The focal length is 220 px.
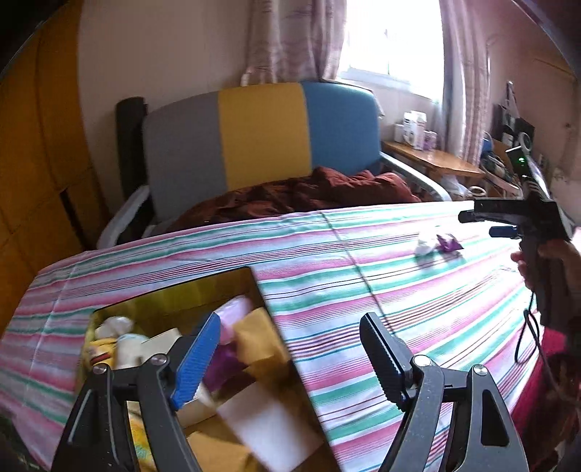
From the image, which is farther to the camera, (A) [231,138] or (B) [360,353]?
(A) [231,138]

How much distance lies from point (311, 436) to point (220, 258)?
317 millimetres

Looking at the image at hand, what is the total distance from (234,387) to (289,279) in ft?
0.60

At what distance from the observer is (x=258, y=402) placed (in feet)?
0.60

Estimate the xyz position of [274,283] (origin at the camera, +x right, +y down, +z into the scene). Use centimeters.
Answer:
(-2.2, 4.4, 33.9)

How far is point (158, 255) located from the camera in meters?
0.41

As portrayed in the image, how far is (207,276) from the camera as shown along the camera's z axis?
0.924 ft

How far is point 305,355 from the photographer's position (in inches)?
9.65

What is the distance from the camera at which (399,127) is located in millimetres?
1142

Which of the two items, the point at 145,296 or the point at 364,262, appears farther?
the point at 364,262

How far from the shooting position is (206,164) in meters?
0.85

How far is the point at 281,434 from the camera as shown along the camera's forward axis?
0.16 m

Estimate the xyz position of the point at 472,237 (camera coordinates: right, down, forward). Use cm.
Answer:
(46.9, -4.3, 42.5)

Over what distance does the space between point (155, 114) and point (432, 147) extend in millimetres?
1638

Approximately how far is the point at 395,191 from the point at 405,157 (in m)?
0.67

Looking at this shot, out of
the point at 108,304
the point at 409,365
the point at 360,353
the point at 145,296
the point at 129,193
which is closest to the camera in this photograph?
the point at 409,365

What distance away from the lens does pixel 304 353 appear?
24.7cm

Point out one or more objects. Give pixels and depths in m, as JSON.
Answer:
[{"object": "gold box", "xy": [174, 299], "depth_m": 0.285}, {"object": "wooden side table", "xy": [435, 161], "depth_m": 0.903}, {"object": "dark red blanket", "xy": [301, 196], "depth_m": 0.780}, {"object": "packet", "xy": [449, 242], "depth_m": 0.373}, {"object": "striped tablecloth", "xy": [362, 290], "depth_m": 0.318}, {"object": "wrapper", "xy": [425, 247], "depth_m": 0.361}]
